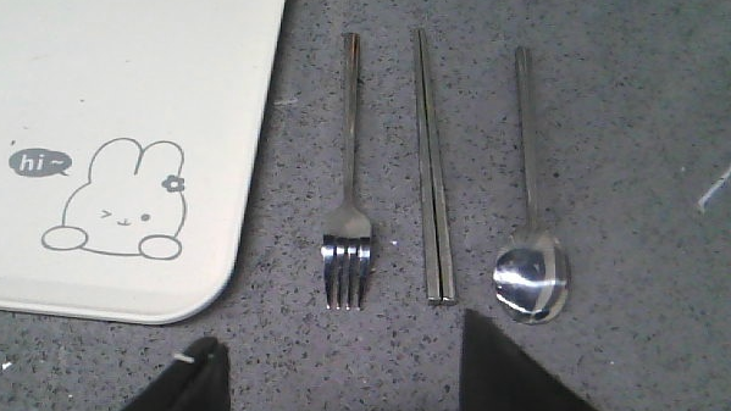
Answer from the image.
Could you estimate how far the fork seen at <350, 185> is from the fingertips of the gripper? A rough figure will do. -> 21 centimeters
How far should you strafe to line up with the spoon seen at <531, 239>? A rough figure will do. -> right 10 centimeters
By how much should the gripper move forward to bring its tips level with the spoon seen at <531, 239>? A rough figure will do. -> 19 centimeters
